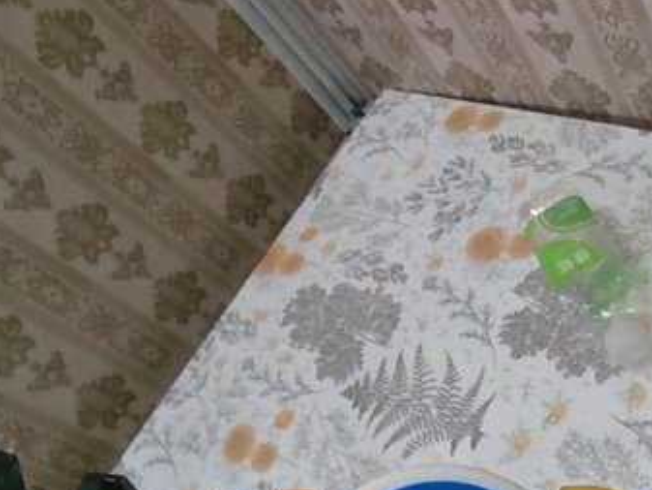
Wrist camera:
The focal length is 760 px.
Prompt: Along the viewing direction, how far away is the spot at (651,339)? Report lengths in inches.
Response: Depth: 21.3 in.

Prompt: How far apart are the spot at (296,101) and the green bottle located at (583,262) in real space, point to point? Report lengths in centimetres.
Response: My estimate is 50.2 cm.

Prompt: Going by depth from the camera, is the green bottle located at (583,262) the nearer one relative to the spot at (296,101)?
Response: yes

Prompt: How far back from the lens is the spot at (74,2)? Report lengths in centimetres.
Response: Close to 77.1 cm.

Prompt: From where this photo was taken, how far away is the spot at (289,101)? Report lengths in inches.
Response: Looks like 37.2 in.

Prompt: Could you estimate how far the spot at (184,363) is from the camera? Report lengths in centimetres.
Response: I'd estimate 93.9 cm.

